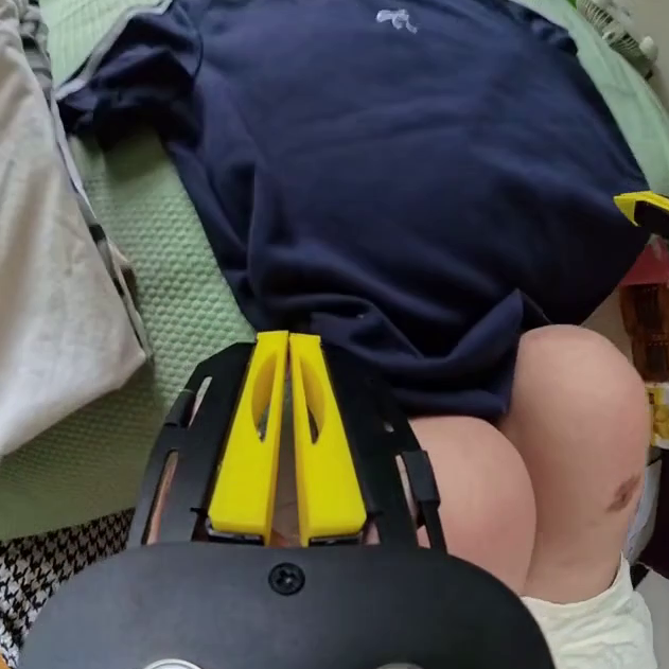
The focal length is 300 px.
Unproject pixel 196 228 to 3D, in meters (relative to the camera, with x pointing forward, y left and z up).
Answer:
(0.182, 0.092, 0.074)

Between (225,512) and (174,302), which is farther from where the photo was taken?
(174,302)

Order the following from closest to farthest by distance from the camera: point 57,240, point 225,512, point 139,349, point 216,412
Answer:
point 225,512 → point 216,412 → point 57,240 → point 139,349

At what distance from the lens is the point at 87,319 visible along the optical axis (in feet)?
0.388

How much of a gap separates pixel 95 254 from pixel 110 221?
77mm

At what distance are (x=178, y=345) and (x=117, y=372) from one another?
5.4cm

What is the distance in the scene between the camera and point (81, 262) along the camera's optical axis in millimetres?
115

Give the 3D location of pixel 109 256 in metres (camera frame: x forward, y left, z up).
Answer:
(0.138, 0.128, 0.048)

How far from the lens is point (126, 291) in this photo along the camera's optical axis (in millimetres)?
154

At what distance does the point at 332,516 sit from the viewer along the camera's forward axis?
6.2 cm

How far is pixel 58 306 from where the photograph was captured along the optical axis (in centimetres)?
10.9

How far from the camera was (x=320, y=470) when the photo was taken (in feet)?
0.236

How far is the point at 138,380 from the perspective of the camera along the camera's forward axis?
0.173 meters

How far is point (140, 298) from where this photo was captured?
0.176 m

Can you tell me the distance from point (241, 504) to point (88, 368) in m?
0.119

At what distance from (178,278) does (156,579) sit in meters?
0.182

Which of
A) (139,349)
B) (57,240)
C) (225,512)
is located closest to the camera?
(225,512)

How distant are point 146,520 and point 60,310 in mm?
124

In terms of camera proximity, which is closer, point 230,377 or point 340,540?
point 340,540

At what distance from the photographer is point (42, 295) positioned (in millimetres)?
103

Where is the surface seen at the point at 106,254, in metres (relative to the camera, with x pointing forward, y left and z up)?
(0.135, 0.128, 0.048)

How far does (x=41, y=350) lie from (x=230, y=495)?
0.132 m

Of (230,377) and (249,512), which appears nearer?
(249,512)
